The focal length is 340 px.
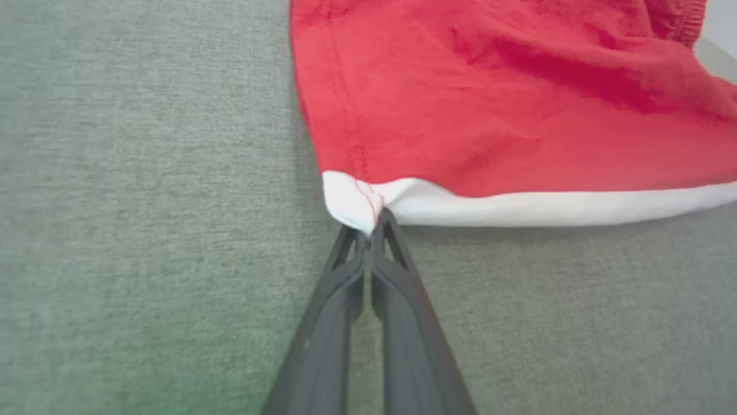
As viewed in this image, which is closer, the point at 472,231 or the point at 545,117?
the point at 472,231

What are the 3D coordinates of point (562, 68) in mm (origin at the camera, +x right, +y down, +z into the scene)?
(106, -76, 182)

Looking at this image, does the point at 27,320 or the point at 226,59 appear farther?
the point at 226,59

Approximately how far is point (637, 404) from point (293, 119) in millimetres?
165

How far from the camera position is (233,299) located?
0.097 m

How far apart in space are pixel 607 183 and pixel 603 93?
7.0 cm

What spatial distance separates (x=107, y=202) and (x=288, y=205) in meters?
0.054

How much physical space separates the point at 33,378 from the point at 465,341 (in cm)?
11.8

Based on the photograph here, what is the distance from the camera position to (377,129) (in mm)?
134

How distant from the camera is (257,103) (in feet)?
0.436

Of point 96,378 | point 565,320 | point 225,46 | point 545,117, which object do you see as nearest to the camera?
point 96,378

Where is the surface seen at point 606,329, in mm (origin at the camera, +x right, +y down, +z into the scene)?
(91, 47, 127)

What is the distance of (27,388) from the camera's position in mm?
75

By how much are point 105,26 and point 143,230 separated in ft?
0.327

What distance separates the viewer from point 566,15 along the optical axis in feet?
0.653

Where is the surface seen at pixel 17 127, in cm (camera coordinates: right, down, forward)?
(-11.4, -2.6, 10.3)

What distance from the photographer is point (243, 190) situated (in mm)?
113

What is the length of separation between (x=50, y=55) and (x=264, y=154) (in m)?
0.091

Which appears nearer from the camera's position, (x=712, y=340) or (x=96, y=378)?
(x=96, y=378)

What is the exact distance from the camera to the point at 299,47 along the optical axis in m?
0.151

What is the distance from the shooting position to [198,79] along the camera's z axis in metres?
0.132

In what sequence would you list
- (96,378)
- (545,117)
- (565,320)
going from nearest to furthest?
(96,378) → (565,320) → (545,117)

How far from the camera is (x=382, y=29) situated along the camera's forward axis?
0.174 metres
